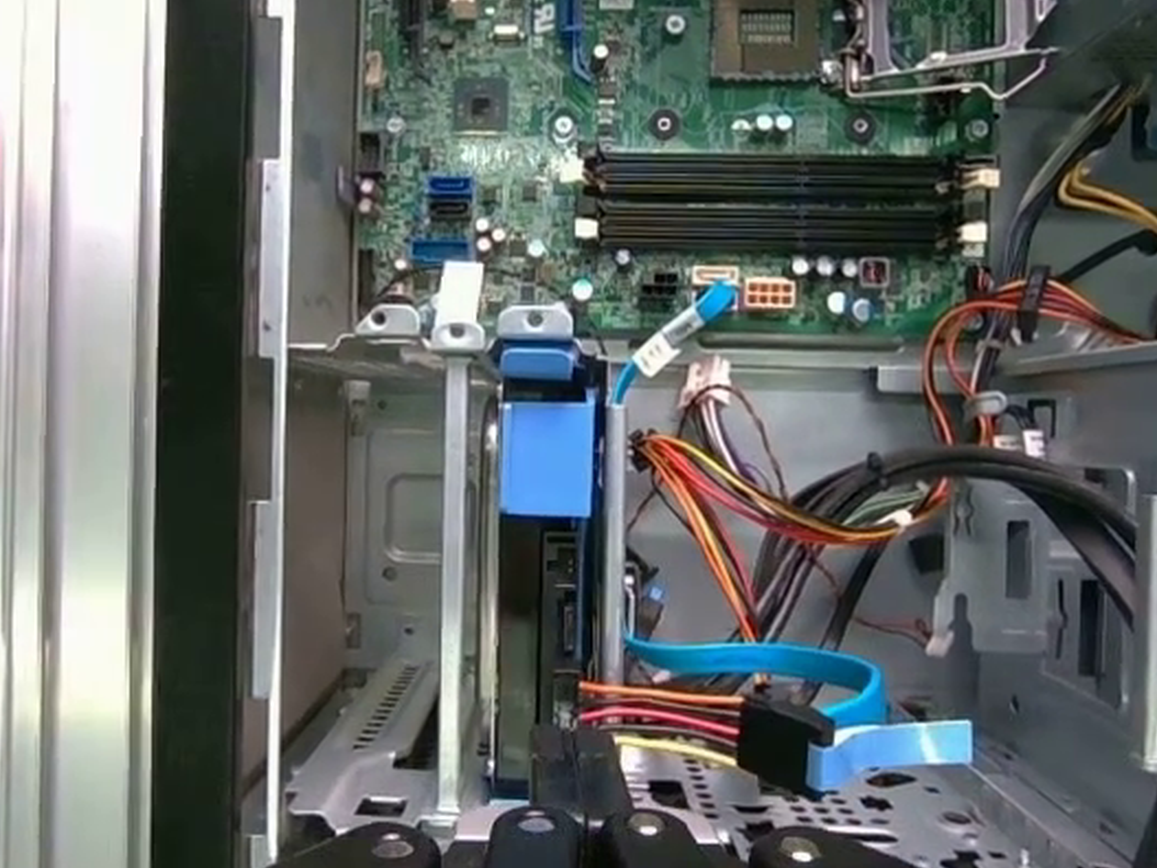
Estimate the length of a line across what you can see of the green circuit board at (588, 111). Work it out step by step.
Physical size ≈ 24.6 cm
Edge pixels: (361, 110), (989, 114)
Size in pixels = √((989 − 361)² + (114 − 110)²) = 628 px
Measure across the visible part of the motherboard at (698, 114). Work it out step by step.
Physical size ≈ 24.7 cm
Edge pixels: (361, 114), (991, 114)
Size in pixels = 991 − 361 = 630 px
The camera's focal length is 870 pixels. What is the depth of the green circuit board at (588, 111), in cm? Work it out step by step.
Depth = focal length × physical size / size in pixels = 870 × 24.6 / 628 = 34.1 cm
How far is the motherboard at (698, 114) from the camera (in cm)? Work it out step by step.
Depth = focal length × physical size / size in pixels = 870 × 24.7 / 630 = 34.1 cm
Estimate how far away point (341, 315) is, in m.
0.35
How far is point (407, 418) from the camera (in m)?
0.36
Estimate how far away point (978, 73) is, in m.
0.33
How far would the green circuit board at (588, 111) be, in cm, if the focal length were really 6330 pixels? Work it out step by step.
Depth = focal length × physical size / size in pixels = 6330 × 24.6 / 628 = 248.0 cm
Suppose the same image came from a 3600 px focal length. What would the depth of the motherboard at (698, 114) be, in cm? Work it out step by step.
Depth = focal length × physical size / size in pixels = 3600 × 24.7 / 630 = 141.1 cm
